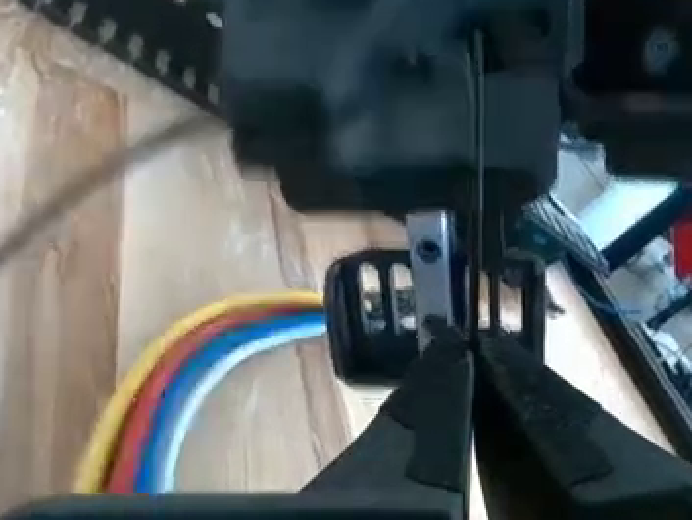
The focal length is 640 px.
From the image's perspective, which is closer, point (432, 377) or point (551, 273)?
point (432, 377)

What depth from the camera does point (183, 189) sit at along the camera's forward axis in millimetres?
278

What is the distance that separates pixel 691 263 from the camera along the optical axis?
3.37m

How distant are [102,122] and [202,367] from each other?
0.12m

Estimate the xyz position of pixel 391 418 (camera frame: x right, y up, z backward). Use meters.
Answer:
(0.005, -0.018, -0.072)

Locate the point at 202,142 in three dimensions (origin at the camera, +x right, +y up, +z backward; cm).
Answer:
(-6.8, 5.7, -31.4)

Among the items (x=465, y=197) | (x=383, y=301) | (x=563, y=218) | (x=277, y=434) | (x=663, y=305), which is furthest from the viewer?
(x=663, y=305)

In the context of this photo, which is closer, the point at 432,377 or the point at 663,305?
the point at 432,377

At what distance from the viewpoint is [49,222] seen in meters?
0.22

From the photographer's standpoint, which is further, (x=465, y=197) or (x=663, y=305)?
(x=663, y=305)

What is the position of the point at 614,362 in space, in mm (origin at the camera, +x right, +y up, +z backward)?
(219, -83, -495)

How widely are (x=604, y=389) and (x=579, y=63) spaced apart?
35.3 cm

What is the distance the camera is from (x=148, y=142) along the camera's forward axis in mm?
285

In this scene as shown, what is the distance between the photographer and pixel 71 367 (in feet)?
0.61

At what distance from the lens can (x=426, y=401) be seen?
7.5 cm

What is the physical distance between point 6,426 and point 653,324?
3788mm

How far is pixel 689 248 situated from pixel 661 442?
3419 mm

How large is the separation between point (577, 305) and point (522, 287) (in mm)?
403

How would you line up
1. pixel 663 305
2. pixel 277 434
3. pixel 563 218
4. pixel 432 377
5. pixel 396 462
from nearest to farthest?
1. pixel 396 462
2. pixel 432 377
3. pixel 277 434
4. pixel 563 218
5. pixel 663 305

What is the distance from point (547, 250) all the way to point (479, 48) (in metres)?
0.38

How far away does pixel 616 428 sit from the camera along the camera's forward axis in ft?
0.22

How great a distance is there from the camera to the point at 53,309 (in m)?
0.20

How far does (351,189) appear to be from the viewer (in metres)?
0.14
